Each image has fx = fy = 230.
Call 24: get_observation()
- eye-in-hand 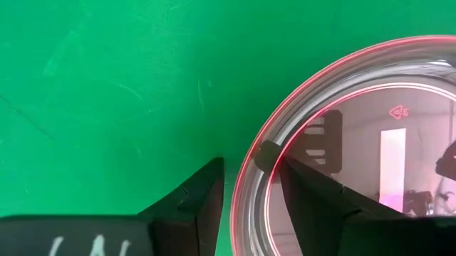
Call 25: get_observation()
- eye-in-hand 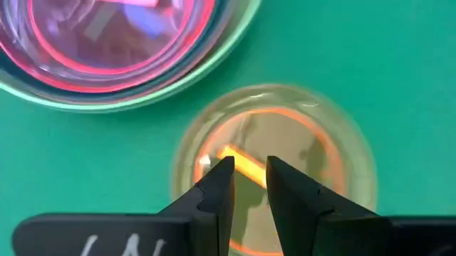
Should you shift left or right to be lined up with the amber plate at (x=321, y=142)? It's right for the amber plate at (x=321, y=142).
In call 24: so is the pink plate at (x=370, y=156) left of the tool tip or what no
